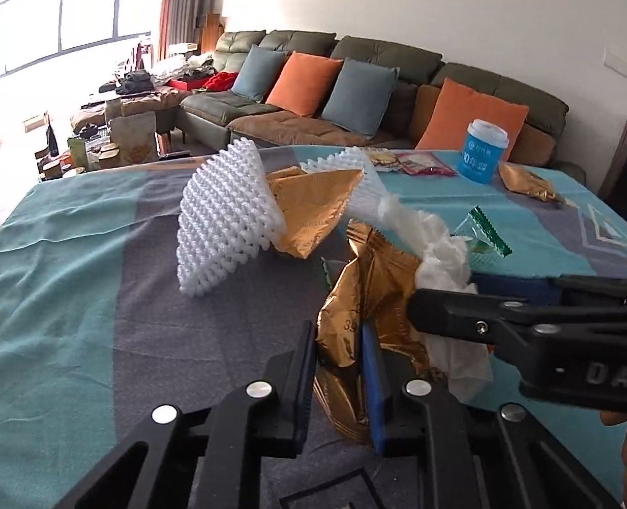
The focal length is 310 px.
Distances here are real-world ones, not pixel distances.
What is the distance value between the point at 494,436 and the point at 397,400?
27 millimetres

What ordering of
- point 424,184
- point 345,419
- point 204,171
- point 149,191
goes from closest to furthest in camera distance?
point 345,419
point 204,171
point 149,191
point 424,184

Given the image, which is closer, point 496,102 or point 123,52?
point 496,102

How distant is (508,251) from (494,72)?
1.531 m

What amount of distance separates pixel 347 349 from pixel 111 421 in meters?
0.114

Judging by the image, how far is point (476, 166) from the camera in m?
0.366

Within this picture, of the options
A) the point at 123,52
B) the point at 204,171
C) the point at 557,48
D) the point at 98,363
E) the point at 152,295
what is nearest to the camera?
the point at 98,363

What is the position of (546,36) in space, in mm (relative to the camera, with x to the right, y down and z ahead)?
(1163, -1122, 950)

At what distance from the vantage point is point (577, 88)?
967 millimetres

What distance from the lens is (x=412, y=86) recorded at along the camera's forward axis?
1.377 meters

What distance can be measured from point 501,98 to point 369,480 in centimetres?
159.5

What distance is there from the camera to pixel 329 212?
0.184 m

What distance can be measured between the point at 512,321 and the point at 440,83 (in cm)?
166.3

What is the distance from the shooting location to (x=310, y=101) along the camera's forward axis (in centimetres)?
165.1

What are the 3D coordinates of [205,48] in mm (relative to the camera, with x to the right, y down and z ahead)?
(-1239, -2257, 2750)

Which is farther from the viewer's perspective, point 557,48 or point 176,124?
point 176,124

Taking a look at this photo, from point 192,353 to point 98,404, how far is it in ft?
0.191

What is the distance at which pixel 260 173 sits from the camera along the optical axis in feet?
0.615

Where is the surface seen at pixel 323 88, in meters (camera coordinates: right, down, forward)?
(0.042, -0.950, 1.610)

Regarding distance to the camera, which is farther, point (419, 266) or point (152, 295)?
point (152, 295)

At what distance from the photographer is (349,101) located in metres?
1.472

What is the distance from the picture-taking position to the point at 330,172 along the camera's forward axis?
206mm

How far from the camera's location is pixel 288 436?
0.064m
